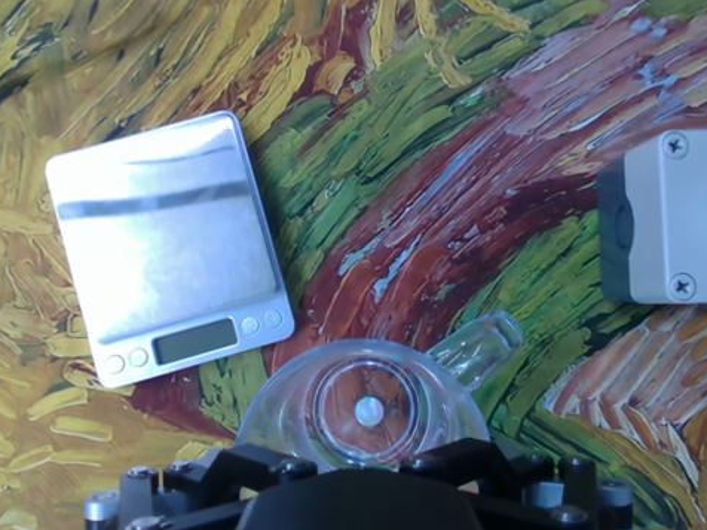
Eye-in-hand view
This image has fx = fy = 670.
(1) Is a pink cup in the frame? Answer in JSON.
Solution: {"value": false}
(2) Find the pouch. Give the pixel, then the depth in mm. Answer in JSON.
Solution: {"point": null, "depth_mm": null}
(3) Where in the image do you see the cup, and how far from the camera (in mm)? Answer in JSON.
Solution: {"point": [364, 406], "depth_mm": 359}
